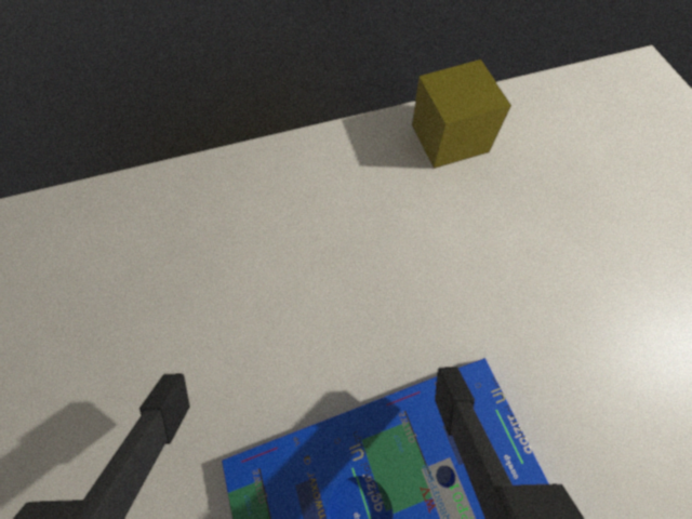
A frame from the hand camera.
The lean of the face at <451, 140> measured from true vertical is 0°.
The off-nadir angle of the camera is 23°.
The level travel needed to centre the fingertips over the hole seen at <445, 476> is 6 cm.
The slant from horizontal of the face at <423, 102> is 90°.
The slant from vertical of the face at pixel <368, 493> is 90°.
